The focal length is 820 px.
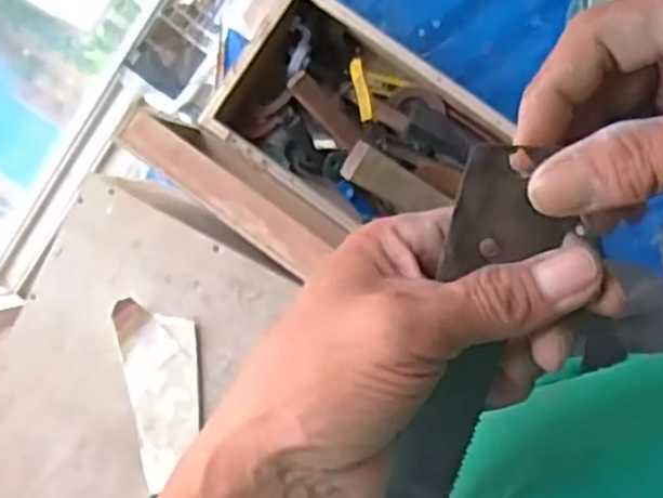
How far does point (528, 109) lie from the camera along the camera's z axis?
27.9 cm

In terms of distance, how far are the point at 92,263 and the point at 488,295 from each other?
2.791ft

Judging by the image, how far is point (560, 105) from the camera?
278 mm

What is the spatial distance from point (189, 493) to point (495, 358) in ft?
0.392

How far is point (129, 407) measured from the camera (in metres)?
1.035

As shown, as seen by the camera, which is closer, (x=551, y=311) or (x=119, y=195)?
(x=551, y=311)

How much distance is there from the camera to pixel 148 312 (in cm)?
102.6

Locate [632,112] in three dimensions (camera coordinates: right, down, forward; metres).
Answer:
(0.107, -0.049, 0.294)

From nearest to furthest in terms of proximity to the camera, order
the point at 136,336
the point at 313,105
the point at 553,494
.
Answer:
the point at 553,494 < the point at 136,336 < the point at 313,105

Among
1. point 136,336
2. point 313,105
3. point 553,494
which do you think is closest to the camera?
point 553,494

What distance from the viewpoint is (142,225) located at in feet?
3.445

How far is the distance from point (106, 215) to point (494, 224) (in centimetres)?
83.5

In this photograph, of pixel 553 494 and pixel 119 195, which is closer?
pixel 553 494

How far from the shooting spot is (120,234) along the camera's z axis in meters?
1.048

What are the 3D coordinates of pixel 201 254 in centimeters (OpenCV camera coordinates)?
(-16.6, 0.8, 104.4)

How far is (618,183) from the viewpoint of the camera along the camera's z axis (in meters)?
0.261

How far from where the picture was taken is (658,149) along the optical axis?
25.4 cm

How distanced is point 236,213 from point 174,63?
0.517m

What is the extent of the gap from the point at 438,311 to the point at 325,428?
53 millimetres

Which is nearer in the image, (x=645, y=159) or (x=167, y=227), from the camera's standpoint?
(x=645, y=159)

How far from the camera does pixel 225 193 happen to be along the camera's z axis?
1.009 m

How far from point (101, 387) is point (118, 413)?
0.040 metres

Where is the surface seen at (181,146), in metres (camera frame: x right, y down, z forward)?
(-0.185, -0.126, 1.008)
